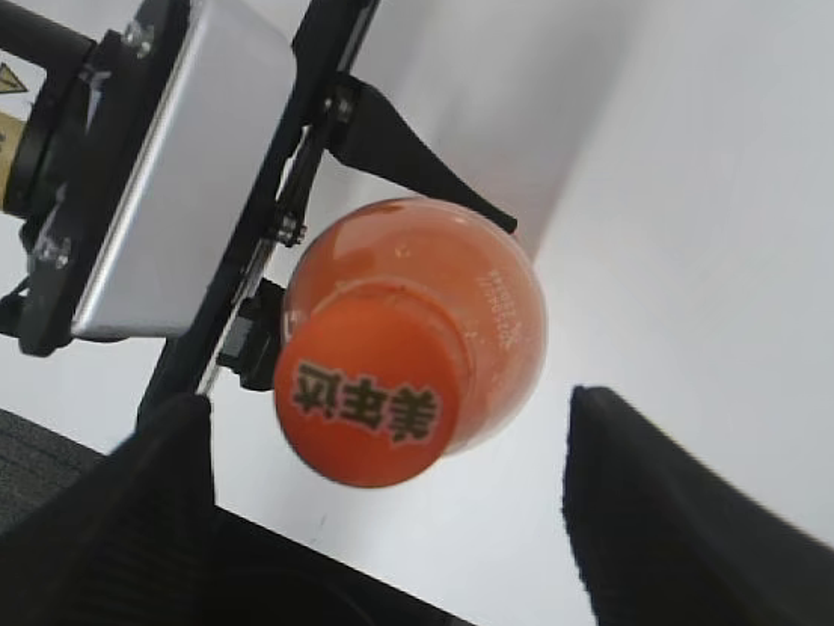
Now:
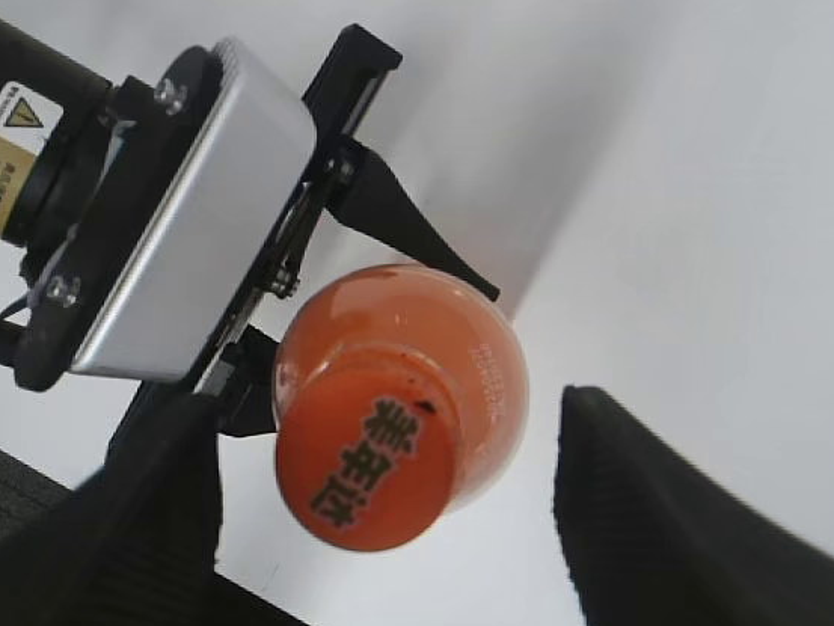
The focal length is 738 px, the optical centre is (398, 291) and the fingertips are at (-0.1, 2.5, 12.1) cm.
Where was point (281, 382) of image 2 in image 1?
[289, 330]
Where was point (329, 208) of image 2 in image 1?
[330, 149]
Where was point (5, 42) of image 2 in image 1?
out of view
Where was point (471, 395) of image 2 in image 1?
[480, 324]
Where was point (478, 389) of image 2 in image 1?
[488, 318]
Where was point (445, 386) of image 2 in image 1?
[450, 317]
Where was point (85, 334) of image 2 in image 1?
[80, 294]
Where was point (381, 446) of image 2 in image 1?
[382, 383]
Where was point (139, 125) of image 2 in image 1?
[114, 75]
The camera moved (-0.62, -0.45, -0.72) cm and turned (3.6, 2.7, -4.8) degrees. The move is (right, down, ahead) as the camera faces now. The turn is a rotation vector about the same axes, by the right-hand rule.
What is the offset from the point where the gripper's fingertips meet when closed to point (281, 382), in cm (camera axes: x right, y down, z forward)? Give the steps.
Same point in image 1: (289, 330)
Lens distortion: small
Corrected for the turn = (289, 330) rotated by (-3.6, -2.7, 4.8) degrees = (248, 366)
Shift in x = 248 - 281 = -33 px
Pixels from centre = 248 - 398 = -150 px
Depth = (focal length * move right - pixels from centre * move ahead) / shift = (738 * (-0.62) - (-150) * (-0.72)) / (-33) = (-457.56 - 108) / (-33) = -565.56 / (-33) = 17.1 cm
Right of the camera = (x - centre x) * depth / focal length = (281 - 398) * 17.1 / 738 = -2.7 cm
Down from the camera = (y - centre y) * depth / focal length = (382 - 291) * 17.1 / 738 = 2.1 cm
From the fingertips = (right, down, depth) - fingertips = (-2.7, 2.1, 17.1) - (-0.1, 2.5, 12.1) = (-2.6, -0.4, 5.0) cm
Would the fingertips close on that exact spot? no
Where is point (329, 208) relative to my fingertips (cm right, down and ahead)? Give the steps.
Same point in image 1: (330, 149)
Lens distortion: small
Corrected for the turn = (330, 149) rotated by (-3.6, -2.7, 4.8) degrees = (306, 189)
Shift in x = 306 - 329 = -23 px
Pixels from centre = 306 - 398 = -92 px
Depth = (focal length * move right - pixels from centre * move ahead) / shift = (738 * (-0.62) - (-92) * (-0.72)) / (-23) = (-457.56 - 66.24) / (-23) = -523.8 / (-23) = 22.8 cm
Right of the camera = (x - centre x) * depth / focal length = (329 - 398) * 22.8 / 738 = -2.1 cm
Down from the camera = (y - centre y) * depth / focal length = (208 - 291) * 22.8 / 738 = -2.6 cm
From the fingertips = (right, down, depth) - fingertips = (-2.1, -2.6, 22.8) - (-0.1, 2.5, 12.1) = (-2.0, -5.1, 10.7) cm
Would the fingertips close on that exact spot? no
